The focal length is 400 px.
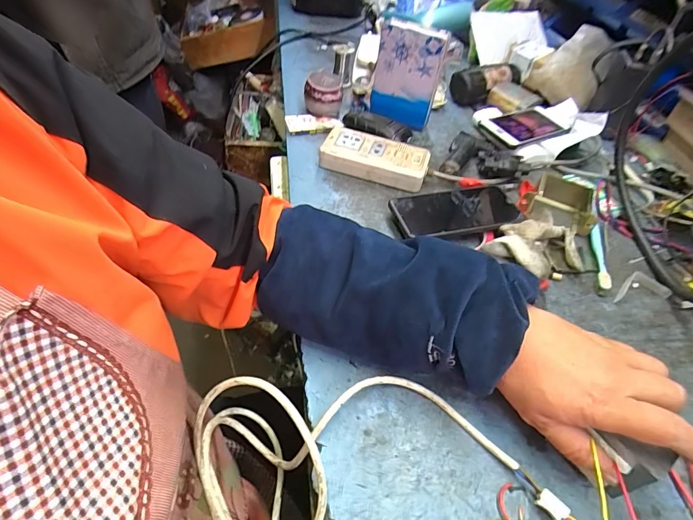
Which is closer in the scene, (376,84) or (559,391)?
(559,391)

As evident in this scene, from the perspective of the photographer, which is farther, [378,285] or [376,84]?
[376,84]

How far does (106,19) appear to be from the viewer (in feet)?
2.401

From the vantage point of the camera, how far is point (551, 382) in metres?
0.284

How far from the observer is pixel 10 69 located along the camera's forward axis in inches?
7.65

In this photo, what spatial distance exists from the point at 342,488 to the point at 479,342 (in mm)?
149

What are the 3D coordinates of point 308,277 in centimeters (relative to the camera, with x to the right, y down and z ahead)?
(-3.2, 1.5, 33.4)

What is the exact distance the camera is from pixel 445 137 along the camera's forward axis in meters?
0.665

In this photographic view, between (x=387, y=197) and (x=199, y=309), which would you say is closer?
(x=199, y=309)

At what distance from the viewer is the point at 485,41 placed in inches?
36.39

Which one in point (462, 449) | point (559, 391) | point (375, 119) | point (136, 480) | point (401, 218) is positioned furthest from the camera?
point (375, 119)

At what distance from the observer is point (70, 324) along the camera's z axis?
0.660 ft

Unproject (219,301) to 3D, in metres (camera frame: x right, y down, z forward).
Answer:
(-0.115, 0.037, 0.359)

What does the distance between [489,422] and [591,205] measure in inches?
13.39

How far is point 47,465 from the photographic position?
177 mm

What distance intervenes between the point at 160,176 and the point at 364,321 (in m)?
0.184

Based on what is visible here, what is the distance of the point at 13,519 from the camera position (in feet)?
0.528

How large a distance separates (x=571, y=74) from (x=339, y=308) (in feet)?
2.085

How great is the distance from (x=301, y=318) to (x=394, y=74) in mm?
446

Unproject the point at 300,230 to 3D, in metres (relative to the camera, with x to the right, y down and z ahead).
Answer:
(-0.041, -0.026, 0.350)

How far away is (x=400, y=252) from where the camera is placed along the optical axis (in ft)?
1.141

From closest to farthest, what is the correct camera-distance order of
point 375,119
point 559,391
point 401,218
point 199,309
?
point 559,391
point 199,309
point 401,218
point 375,119

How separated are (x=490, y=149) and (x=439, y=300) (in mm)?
402
